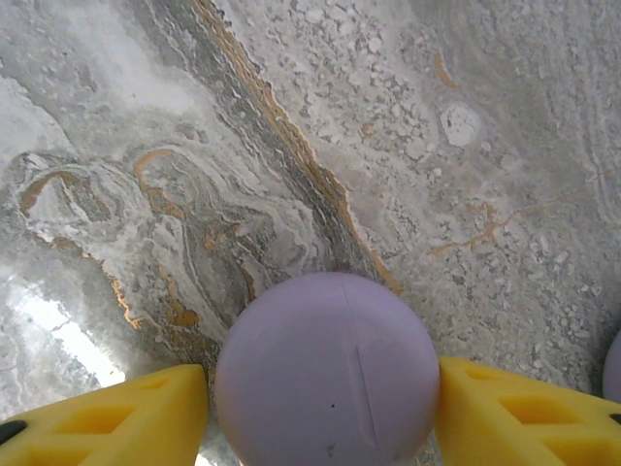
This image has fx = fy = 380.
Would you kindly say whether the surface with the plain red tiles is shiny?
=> It's grey marble-patterned, not red tiles
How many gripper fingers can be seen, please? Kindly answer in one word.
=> Two
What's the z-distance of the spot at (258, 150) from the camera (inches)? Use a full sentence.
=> In camera coordinates, the spot at (258, 150) has a depth of 3.6 in.
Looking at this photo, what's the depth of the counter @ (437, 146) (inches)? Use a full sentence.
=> The picture puts the counter @ (437, 146) at a depth of 3.8 in.
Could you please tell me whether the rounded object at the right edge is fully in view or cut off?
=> Cut off by the edge
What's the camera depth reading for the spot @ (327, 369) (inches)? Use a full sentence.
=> The distance from the camera to the spot @ (327, 369) is 3.0 in.
